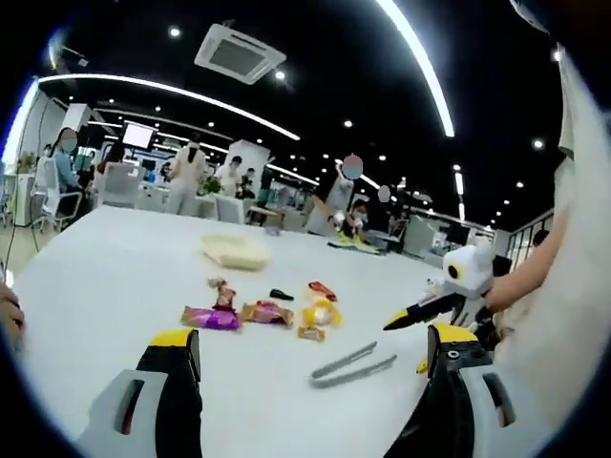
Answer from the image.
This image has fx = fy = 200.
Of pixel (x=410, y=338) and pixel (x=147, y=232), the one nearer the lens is pixel (x=410, y=338).
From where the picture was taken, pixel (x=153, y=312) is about 20.6 cm away.
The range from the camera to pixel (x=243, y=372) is 17.7 cm.
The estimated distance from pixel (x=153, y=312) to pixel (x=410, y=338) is 44.7 cm.
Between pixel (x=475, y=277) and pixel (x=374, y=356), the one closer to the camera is pixel (x=475, y=277).
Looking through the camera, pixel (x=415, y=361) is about 25.2 cm away.
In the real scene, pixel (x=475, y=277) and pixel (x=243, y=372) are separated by 31.3 cm, point to point.
